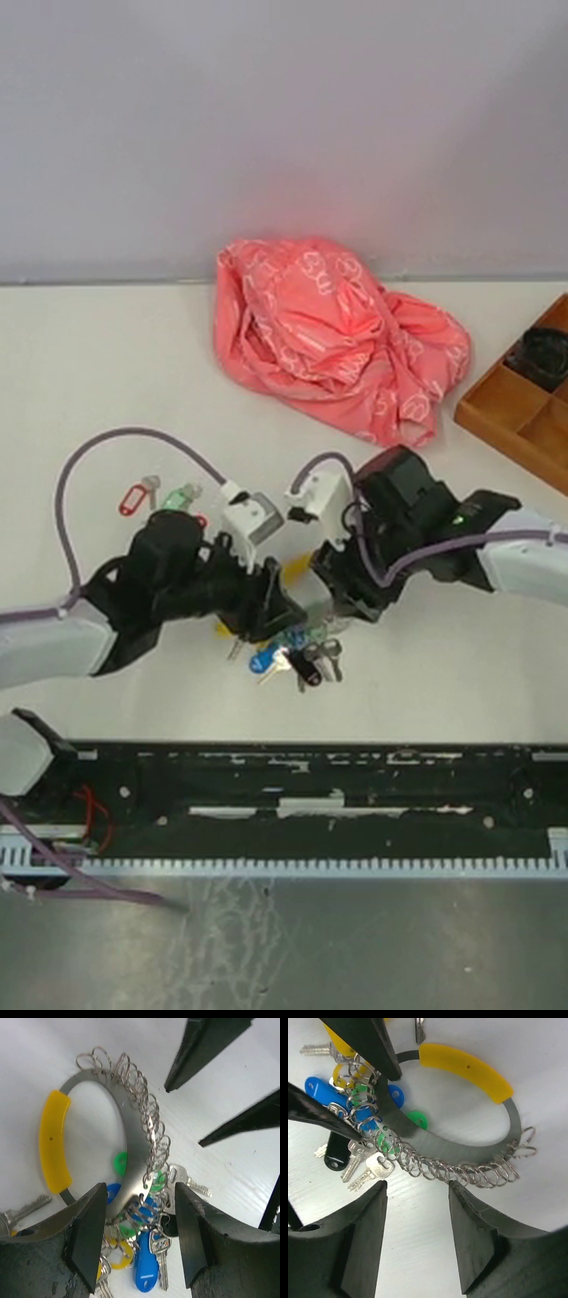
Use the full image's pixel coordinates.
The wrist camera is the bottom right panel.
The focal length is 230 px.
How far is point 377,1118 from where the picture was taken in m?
0.191

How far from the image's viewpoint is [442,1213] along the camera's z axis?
21.3cm

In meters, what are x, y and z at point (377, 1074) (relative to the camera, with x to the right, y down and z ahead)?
(-0.042, -0.069, 0.186)

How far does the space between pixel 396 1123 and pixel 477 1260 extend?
141 mm

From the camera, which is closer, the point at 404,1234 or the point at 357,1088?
the point at 357,1088

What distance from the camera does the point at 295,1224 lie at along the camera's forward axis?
0.773 ft

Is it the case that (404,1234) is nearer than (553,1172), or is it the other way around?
(553,1172)

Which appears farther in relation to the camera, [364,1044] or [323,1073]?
[323,1073]

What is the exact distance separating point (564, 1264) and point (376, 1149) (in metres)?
0.183

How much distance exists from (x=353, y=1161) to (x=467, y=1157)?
104mm

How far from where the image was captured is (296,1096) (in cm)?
9.1

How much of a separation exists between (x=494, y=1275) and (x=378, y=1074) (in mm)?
170

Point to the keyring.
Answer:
(459, 1147)

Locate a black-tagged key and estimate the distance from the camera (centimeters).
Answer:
(336, 1155), 20.6 centimeters

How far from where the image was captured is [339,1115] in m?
0.198

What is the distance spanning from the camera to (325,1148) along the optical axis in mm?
211

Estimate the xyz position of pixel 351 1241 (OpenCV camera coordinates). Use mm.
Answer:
(-24, 26, 71)

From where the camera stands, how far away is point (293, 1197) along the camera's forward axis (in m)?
0.228

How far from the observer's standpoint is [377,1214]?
0.111m
